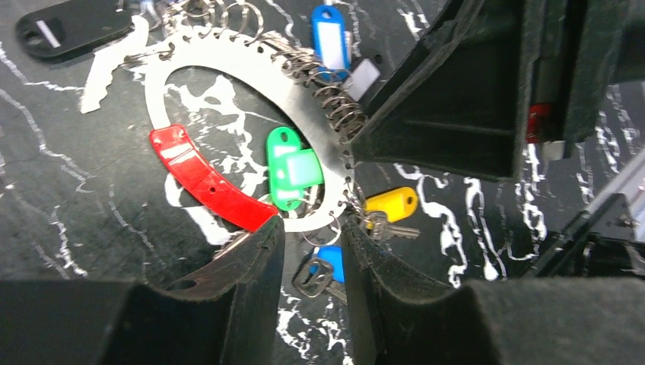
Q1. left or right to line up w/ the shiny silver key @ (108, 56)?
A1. left

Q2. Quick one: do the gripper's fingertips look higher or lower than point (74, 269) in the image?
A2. higher

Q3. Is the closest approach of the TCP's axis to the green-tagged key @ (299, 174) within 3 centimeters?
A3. yep

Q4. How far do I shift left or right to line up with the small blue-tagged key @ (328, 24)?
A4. right by 1.0 centimeters

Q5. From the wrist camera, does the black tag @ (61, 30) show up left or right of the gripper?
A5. left

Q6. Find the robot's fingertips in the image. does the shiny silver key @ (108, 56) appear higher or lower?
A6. higher

